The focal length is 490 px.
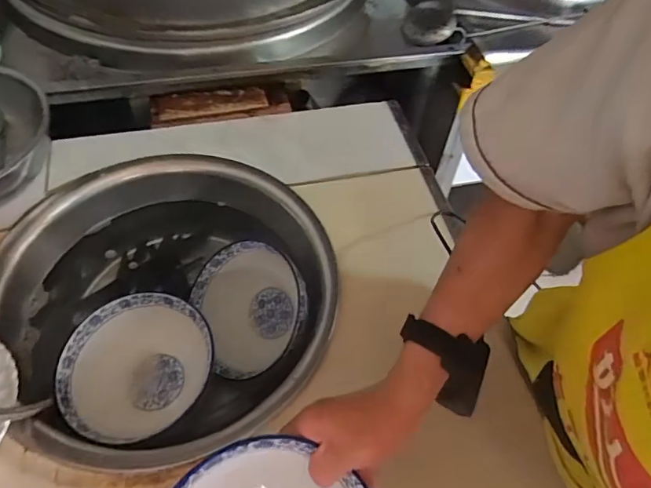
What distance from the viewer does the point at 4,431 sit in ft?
1.772

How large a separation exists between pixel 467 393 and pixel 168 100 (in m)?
0.796

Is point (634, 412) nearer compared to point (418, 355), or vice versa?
point (634, 412)

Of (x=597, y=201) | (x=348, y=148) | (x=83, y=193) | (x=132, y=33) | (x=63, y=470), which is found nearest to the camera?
(x=597, y=201)

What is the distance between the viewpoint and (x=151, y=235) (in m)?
0.859

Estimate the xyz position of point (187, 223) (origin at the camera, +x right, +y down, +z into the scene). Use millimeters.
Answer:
(-244, -37, 863)

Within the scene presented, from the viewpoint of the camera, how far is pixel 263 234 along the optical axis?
849 mm

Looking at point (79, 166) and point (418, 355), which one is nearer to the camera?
point (418, 355)

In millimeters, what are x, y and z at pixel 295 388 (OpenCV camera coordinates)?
(-36, 176, 594)

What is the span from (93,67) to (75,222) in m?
0.367

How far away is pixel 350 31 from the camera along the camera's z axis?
1.144m

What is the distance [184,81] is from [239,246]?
0.415 meters

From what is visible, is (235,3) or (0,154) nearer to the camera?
(0,154)

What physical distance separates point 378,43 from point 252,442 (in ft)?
3.446

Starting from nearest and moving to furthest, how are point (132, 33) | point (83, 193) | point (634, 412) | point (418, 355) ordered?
point (634, 412), point (418, 355), point (83, 193), point (132, 33)

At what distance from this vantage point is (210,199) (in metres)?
0.847

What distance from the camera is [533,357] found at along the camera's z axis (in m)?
0.612

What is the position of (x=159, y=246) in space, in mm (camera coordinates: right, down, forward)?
(-284, 5, 838)

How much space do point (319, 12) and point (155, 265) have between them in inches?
25.75

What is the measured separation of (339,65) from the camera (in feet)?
3.294

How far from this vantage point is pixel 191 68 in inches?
37.60

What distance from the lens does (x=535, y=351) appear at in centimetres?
61.0

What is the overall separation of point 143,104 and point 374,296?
663mm
